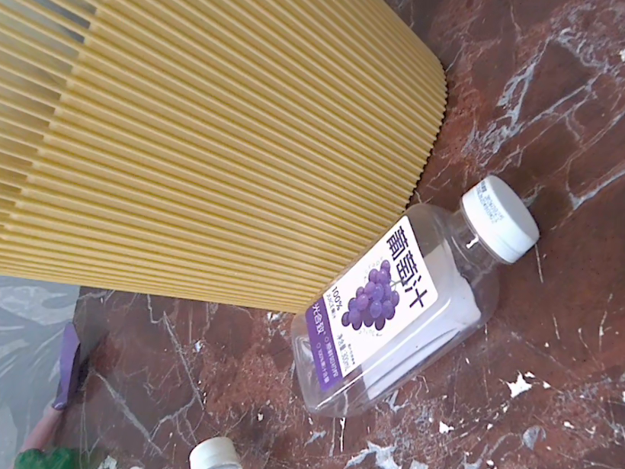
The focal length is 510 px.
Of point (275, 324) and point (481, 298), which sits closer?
point (481, 298)

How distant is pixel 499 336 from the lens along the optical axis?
0.258 metres

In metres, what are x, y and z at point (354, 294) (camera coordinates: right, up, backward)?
(0.026, -0.033, -0.295)

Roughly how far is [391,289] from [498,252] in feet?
0.203

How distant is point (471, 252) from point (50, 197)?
185 mm

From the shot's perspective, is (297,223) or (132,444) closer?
(297,223)

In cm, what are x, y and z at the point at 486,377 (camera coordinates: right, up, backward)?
(9.2, -7.1, -25.8)

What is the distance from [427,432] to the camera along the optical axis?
27.8 cm

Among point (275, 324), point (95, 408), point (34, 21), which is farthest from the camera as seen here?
point (95, 408)

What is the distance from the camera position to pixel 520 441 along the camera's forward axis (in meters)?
0.234

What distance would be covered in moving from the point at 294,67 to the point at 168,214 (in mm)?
89

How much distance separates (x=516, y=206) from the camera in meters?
0.240

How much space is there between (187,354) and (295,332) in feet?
0.727

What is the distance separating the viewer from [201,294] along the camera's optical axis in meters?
0.310

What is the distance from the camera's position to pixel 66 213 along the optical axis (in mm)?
235

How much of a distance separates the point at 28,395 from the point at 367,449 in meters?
0.683

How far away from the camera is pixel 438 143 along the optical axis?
0.327 metres

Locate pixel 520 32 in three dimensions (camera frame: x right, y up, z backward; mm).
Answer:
(127, 114, -298)

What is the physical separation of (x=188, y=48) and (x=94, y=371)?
54.7 centimetres

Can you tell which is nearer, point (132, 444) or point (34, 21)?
point (34, 21)

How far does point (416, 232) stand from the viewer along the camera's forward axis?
0.265 metres

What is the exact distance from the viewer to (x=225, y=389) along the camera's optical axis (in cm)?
44.5

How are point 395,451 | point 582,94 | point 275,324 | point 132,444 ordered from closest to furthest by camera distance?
point 582,94 → point 395,451 → point 275,324 → point 132,444
